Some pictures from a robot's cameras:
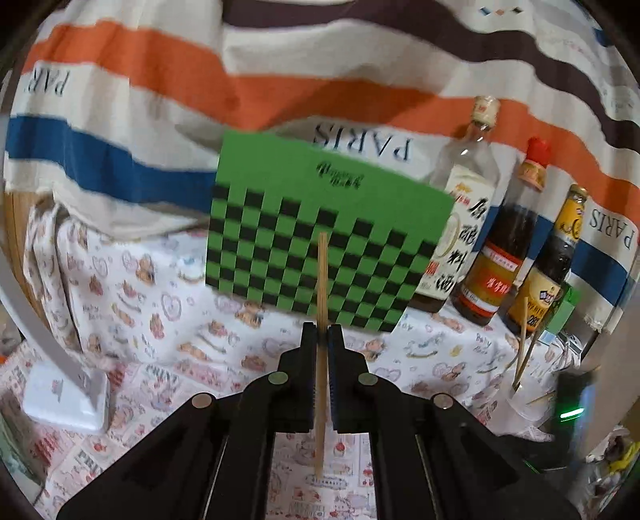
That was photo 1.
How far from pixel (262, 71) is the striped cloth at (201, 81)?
around 6.2 cm

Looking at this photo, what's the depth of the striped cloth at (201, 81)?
around 17.0 cm

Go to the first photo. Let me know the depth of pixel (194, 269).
around 22.3 cm

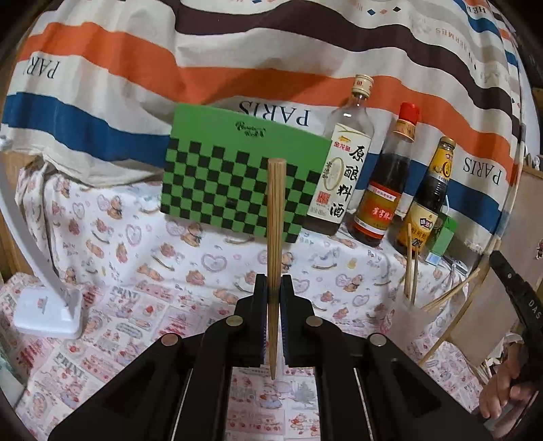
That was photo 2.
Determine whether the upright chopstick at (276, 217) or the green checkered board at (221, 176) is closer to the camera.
the upright chopstick

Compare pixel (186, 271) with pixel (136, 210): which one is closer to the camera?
pixel (136, 210)

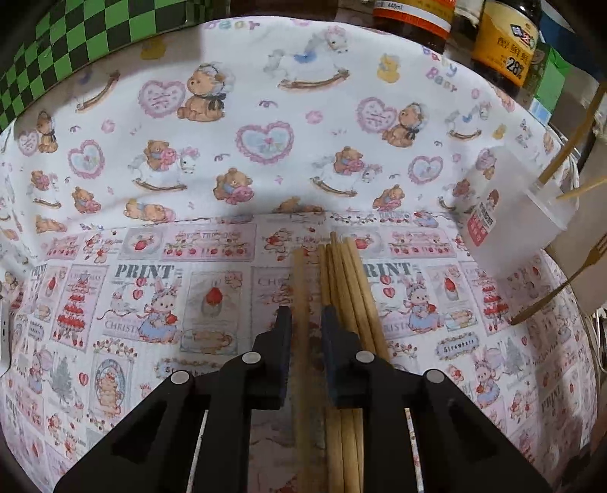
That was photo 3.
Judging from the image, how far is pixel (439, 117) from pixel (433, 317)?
around 14.7 cm

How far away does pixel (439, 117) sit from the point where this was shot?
around 12.8 cm

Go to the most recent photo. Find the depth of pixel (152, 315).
around 12.5 cm

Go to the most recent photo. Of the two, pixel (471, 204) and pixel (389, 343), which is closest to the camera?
pixel (389, 343)

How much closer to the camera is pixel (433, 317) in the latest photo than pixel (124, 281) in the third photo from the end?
9.0 cm

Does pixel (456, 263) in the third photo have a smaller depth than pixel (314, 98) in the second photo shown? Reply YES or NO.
YES

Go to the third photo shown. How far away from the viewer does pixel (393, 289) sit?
around 15.5 cm

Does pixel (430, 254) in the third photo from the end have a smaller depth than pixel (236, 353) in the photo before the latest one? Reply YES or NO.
NO

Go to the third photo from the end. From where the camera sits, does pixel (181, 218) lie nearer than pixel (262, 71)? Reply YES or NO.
NO

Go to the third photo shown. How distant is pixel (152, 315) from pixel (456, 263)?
around 24.3 cm

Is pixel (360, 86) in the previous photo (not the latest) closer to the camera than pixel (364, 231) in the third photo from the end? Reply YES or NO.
NO

